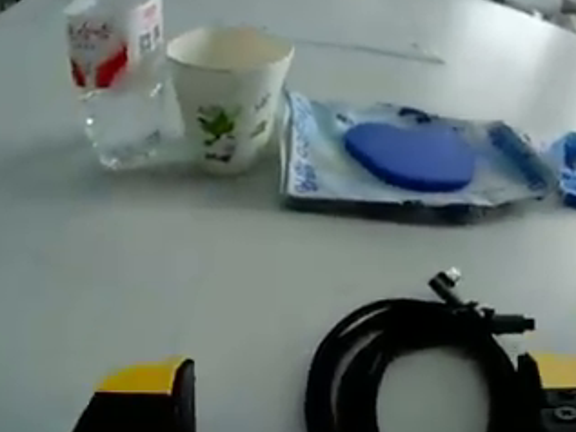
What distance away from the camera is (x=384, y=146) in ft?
0.900

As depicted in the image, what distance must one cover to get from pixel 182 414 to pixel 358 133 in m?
0.238

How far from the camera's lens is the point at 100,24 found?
168 millimetres

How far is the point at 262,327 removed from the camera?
7.11 inches

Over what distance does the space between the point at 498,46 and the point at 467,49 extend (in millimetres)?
115

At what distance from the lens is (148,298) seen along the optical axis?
184mm

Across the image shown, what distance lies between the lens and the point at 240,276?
0.200 m

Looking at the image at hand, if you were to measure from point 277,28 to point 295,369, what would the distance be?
0.415m

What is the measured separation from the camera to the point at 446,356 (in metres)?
0.173

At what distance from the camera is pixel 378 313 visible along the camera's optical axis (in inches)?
6.99

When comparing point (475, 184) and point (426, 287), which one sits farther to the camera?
point (475, 184)

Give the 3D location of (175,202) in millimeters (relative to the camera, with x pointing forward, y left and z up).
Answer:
(230, 69, 8)

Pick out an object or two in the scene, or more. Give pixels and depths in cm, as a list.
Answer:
- blue pouch (409, 155): 26.9 cm

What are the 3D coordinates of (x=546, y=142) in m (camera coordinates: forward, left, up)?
(0.337, -0.271, 0.077)

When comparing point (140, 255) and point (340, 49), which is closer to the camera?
point (140, 255)

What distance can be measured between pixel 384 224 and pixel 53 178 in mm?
227

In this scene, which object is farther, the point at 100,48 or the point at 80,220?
the point at 80,220

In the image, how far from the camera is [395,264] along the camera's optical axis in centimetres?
21.4
